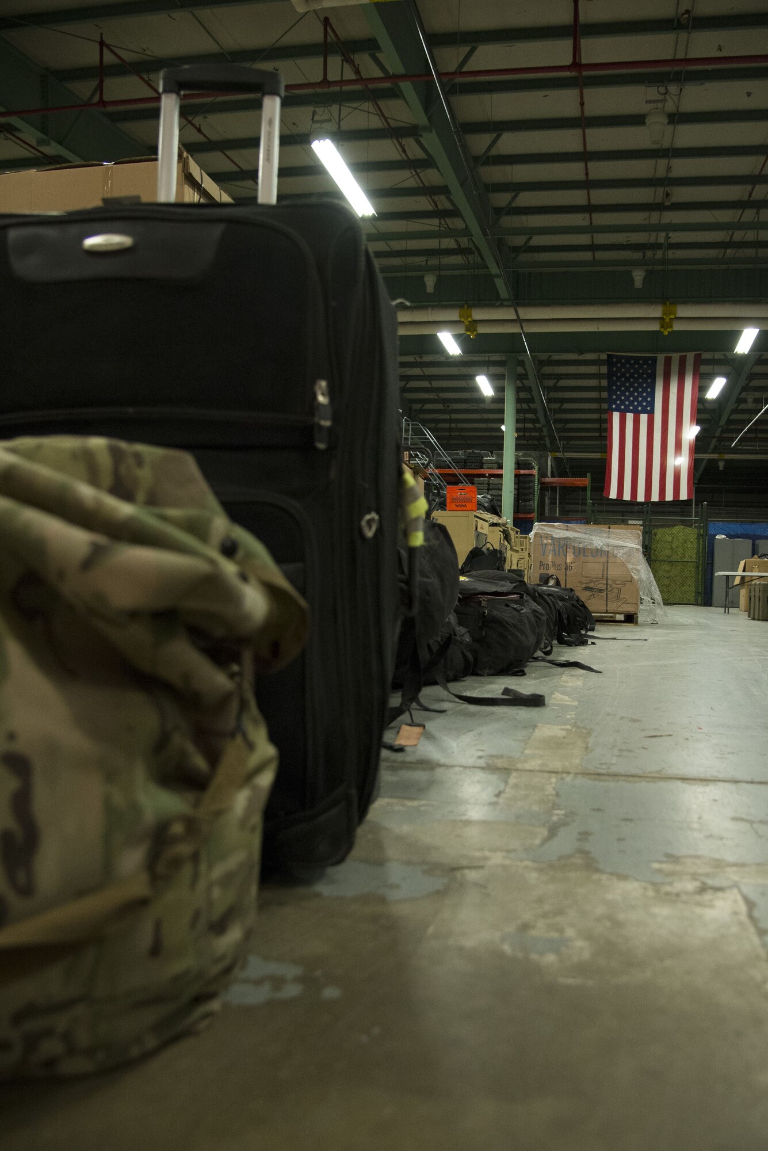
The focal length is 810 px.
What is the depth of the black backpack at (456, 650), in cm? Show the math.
Endpoints: (450, 612), (450, 681)
Real span ≈ 27.5 cm
Span in pixels = 681 − 612 = 69 px
Distance = focal length × real span ÷ span in pixels = 810 × 27.5 ÷ 69 = 322.8 cm
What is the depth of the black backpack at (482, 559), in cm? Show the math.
Endpoints: (461, 564), (504, 560)
Real span ≈ 29.5 cm
Span in pixels = √((504 − 461)² + (564 − 560)²) = 43 px
Distance = focal length × real span ÷ span in pixels = 810 × 29.5 ÷ 43 = 555.7 cm
